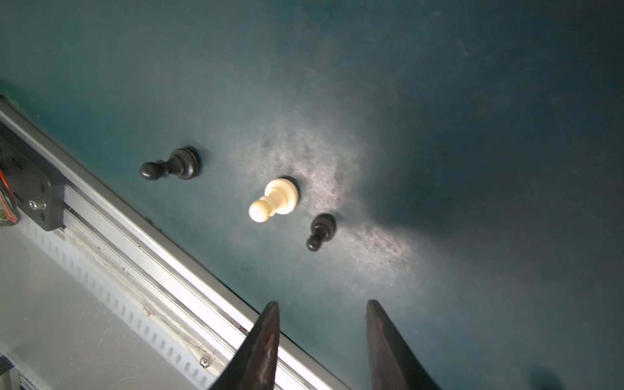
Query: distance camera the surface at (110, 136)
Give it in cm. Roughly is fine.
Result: Around 18 centimetres
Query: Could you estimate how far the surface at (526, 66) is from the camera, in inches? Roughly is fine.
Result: Around 4 inches
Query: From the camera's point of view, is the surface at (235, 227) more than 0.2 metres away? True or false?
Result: False
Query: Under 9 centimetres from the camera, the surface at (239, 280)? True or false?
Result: False
